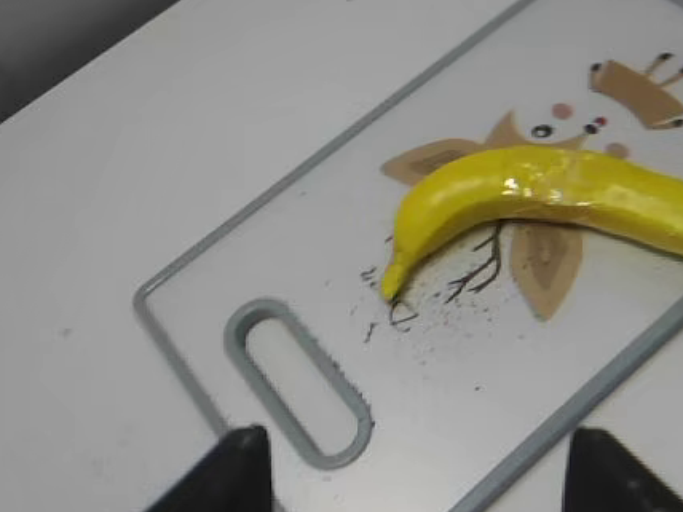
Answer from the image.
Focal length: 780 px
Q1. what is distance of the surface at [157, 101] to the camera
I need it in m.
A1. Relative to the camera, the surface at [157, 101] sits at a depth of 0.552 meters.

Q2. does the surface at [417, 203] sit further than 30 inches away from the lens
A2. No

